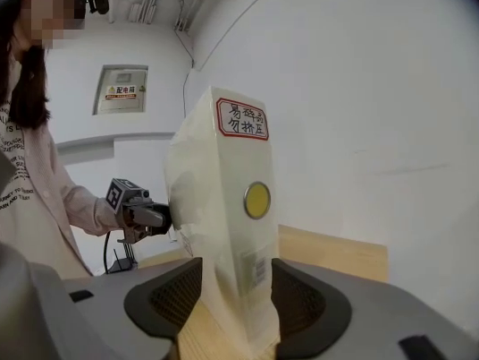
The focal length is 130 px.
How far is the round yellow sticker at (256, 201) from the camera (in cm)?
9.8
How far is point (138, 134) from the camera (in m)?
0.889
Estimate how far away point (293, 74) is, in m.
0.434
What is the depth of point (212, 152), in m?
0.085
